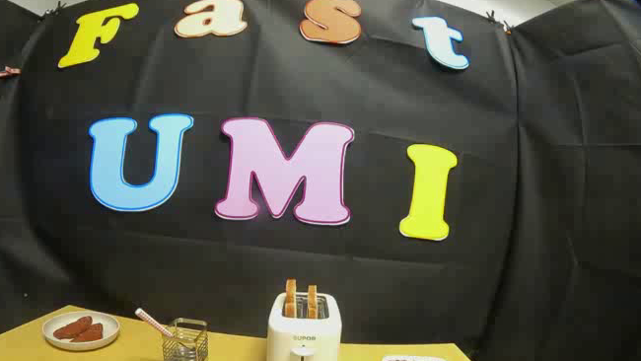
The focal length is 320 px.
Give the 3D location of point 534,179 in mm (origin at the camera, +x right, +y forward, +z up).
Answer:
(700, 894, 53)

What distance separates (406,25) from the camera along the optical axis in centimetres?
97.6

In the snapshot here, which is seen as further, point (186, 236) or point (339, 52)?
point (339, 52)

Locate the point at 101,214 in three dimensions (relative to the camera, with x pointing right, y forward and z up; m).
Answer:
(-0.606, 0.750, -0.077)

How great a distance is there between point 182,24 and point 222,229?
78.0cm

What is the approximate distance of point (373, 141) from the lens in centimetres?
87.6

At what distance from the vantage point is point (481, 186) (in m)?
0.903

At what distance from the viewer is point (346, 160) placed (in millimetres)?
856

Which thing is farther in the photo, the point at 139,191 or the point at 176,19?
the point at 176,19

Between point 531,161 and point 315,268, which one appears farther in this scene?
point 531,161

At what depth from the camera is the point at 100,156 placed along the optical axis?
776 mm

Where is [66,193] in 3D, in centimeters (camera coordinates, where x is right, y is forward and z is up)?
(-74.1, 74.7, 0.3)

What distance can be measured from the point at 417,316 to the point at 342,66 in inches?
33.35

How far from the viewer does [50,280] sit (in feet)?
2.320

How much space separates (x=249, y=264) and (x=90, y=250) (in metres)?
0.479

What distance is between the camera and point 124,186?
0.770m

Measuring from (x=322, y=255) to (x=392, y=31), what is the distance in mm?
859

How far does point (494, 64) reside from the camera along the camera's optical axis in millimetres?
1002

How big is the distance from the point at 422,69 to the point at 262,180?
0.643m

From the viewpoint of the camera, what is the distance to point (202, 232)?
30.49 inches

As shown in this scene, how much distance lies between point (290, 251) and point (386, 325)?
36.2 cm
